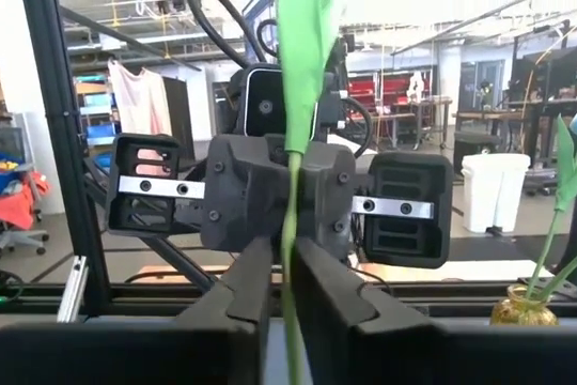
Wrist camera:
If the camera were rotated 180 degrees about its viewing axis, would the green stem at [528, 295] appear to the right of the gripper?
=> no
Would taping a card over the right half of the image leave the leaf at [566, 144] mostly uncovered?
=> no
